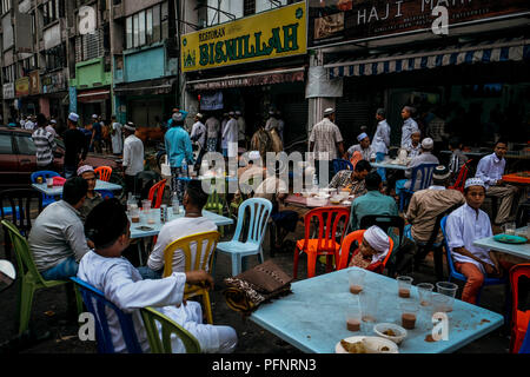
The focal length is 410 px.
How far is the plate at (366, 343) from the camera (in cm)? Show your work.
Edges: (335, 346), (397, 346)
True span ≈ 30.9 cm
Span in the image = 397 - 335 = 62 px
Distance = focal length * true span / span in the image = 410 * 30.9 / 62 = 204.3 cm
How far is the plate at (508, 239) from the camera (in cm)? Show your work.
Edges: (493, 237), (527, 240)
True span ≈ 32.8 cm
Span in the image = sqrt((527 - 493)^2 + (240 - 237)^2) = 34 px
Distance = focal length * true span / span in the image = 410 * 32.8 / 34 = 395.5 cm
